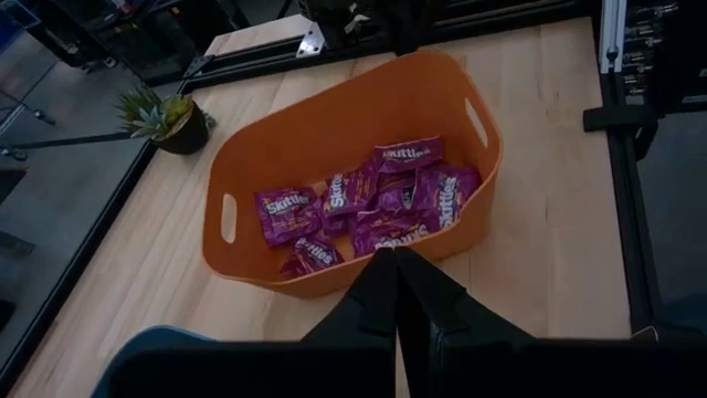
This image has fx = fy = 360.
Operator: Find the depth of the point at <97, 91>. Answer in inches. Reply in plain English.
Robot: Seen from the camera, the point at <97, 91> lies at a depth of 127.3 inches.
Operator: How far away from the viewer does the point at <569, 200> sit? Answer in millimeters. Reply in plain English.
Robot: The depth of the point at <569, 200> is 344 millimeters.
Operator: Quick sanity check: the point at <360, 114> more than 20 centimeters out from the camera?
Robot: yes
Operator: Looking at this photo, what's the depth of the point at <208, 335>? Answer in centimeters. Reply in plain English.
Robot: The point at <208, 335> lies at roughly 41.9 centimeters from the camera.
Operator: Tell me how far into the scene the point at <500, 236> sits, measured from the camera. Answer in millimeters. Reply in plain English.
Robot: The estimated depth of the point at <500, 236> from the camera is 350 millimeters.
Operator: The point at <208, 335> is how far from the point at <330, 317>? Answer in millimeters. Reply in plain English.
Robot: The real-world distance between the point at <330, 317> and the point at <208, 335> is approximately 415 millimeters.
